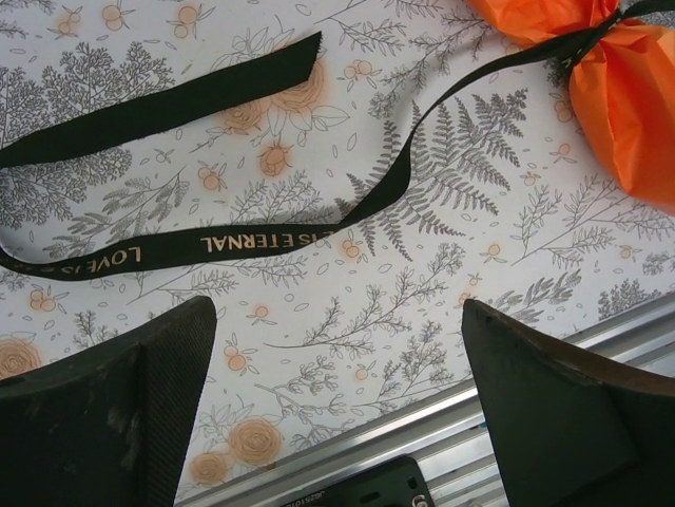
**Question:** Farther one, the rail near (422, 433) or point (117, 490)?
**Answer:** rail near (422, 433)

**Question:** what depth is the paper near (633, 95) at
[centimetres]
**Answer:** 25.3

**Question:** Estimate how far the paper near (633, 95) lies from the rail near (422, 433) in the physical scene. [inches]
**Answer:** 10.9

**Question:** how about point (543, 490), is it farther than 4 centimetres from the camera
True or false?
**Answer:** True.

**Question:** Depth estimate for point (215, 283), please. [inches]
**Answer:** 11.6

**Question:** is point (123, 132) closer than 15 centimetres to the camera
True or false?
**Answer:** False.

